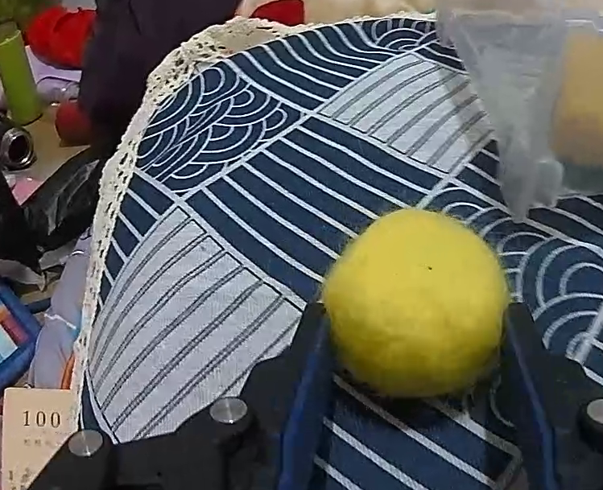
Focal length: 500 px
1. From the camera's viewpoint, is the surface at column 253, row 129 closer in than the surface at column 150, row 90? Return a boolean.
true
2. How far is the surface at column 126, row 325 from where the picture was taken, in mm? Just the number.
167
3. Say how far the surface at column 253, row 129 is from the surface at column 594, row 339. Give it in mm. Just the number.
165
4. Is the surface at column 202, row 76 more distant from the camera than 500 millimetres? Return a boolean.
false
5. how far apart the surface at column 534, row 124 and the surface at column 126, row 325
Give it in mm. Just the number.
150
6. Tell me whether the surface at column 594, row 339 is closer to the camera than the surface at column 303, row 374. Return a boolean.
false
